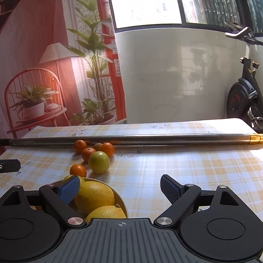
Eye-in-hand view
Question: I'm trying to figure out how much farther back the surface at column 164, row 34 is than the surface at column 36, row 66. Any idea? No need to be exact.
Answer: ~36 centimetres.

Question: Need the closer of the surface at column 154, row 47 and the bowl at column 121, row 199 to the camera.
Answer: The bowl at column 121, row 199.

Question: What is the distance between the bowl at column 121, row 199 and the surface at column 36, row 66, measured point to point? No need to be exact.
Answer: ~96 centimetres.

Question: The surface at column 155, row 120 — depth? No need to be exact.
Answer: ~151 centimetres.

Question: Depth reading at the surface at column 70, row 57? No need to be exact.
Answer: ~89 centimetres.

Question: What is the depth value of the surface at column 158, row 85? No need to be exact.
Answer: ~135 centimetres.

